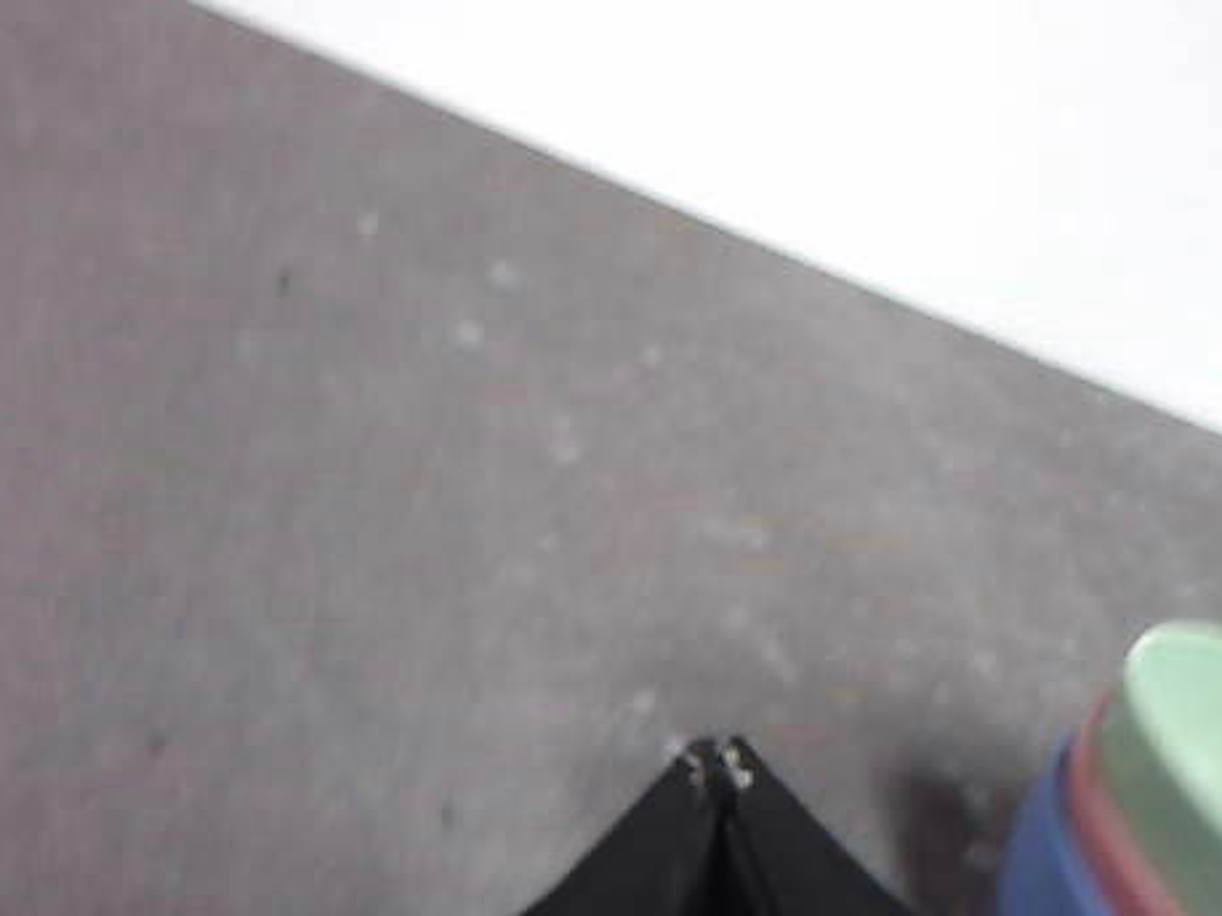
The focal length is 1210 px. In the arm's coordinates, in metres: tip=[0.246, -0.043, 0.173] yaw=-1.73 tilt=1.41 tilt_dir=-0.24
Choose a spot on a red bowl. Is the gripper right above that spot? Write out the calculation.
Red bowl: pixel (1143, 877)
Spot straight below the gripper: below the picture
Error right in the picture ≈ 0.141 m
Error up in the picture ≈ 0.100 m
Picture right, in the arm's axes = (cos(yaw), sin(yaw)) = (cos(-1.73), sin(-1.73)) = (-0.159, -0.987)
Picture up, in the arm's axes = (-sin(yaw), cos(yaw)) = (0.987, -0.159)
Move = error right × picture right + error up × picture up = 0.141 × (-0.159, -0.987) + 0.100 × (0.987, -0.159) = (0.076, -0.155) m
New position = tip + move = (0.246, -0.043) + (0.076, -0.155) = (0.322, -0.198) m
Length of the move = √(0.076² + (-0.155)²) = 0.173 m
Lined up (within 0.02 m)? 0.173 ≥ 0.02, so no
